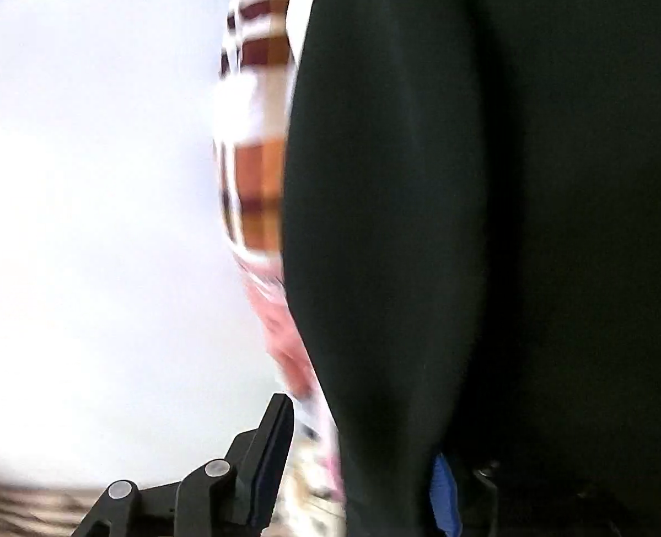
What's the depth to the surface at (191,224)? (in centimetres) 62.9 centimetres
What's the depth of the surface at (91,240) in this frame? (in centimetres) 57.9 centimetres
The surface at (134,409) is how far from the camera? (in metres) 0.860 metres
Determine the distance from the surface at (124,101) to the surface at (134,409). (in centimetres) 85.9 centimetres
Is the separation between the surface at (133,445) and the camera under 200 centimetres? yes
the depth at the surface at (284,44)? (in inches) 14.7 inches
